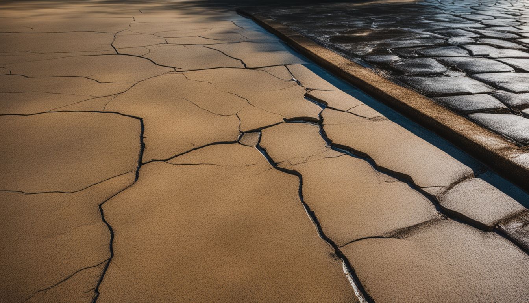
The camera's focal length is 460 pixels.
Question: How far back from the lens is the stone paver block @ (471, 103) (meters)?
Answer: approximately 1.907 m

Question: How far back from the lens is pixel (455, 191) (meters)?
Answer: approximately 1.417 m

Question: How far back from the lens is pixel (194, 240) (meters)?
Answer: approximately 1.259 m

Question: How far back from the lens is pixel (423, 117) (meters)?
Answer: approximately 1.788 m

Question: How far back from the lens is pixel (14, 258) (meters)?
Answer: approximately 1.200 m

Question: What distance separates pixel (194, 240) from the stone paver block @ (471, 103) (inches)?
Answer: approximately 51.6 in

